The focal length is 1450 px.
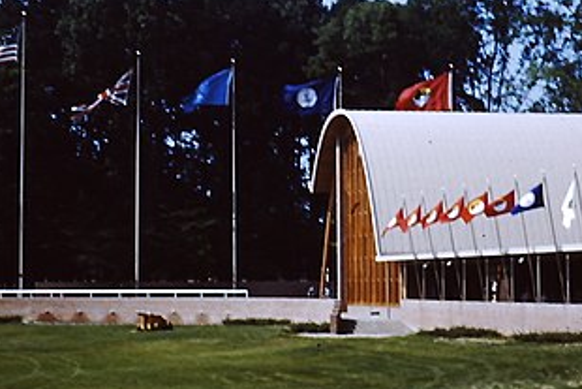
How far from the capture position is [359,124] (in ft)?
198

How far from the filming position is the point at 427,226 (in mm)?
50971

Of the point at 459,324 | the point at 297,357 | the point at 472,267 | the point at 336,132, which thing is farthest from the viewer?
the point at 336,132

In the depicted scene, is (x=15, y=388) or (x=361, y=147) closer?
(x=15, y=388)

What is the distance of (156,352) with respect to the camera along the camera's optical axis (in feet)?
134

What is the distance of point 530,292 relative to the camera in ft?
172

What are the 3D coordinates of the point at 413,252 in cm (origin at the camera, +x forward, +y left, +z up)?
(5447, -463, -219)

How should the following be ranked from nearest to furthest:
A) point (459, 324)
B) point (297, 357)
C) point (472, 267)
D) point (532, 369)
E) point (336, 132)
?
point (532, 369), point (297, 357), point (459, 324), point (472, 267), point (336, 132)

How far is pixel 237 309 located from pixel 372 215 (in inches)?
298

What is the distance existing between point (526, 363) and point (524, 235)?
23.4 m

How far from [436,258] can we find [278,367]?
795 inches

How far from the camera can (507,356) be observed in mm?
31686

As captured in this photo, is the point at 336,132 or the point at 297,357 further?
the point at 336,132

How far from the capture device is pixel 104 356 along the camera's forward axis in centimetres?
3943

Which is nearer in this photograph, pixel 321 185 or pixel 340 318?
pixel 340 318

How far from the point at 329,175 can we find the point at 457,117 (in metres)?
9.38

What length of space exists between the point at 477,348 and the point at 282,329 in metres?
17.0

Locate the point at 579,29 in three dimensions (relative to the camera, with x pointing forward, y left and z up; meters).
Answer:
(77.64, -15.58, 8.93)

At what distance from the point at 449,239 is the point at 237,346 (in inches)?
596

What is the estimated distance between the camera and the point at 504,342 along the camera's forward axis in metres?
37.0

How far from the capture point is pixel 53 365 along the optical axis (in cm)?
3605

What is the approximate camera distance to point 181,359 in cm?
3710

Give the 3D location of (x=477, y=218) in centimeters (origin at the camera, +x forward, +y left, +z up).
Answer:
(5489, -710, -93)
